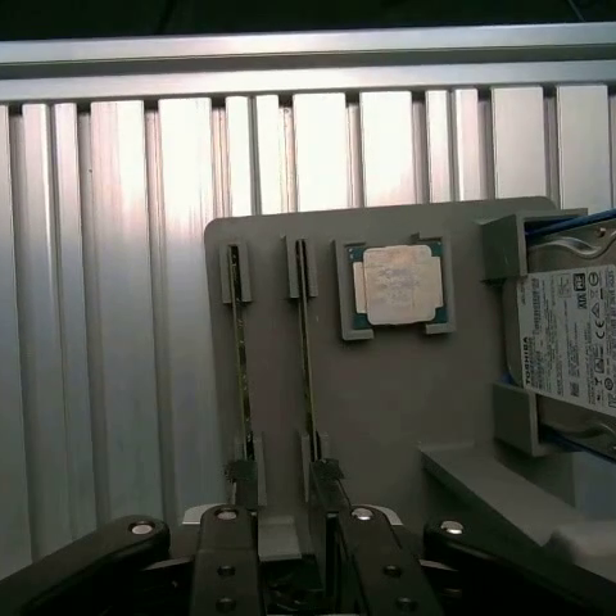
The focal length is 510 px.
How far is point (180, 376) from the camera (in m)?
0.30
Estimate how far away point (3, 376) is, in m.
0.29
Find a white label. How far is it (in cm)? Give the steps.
Position in the image: (569, 307)
Opposite edges: (565, 269), (574, 403)
Size in the image = √((574 − 565)² + (403 − 269)²) = 134 px
Real size ≈ 6.1 cm
Distance = focal length × real size ÷ size in the image = 510 × 6.1 ÷ 134 = 23.2 cm
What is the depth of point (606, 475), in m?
0.30
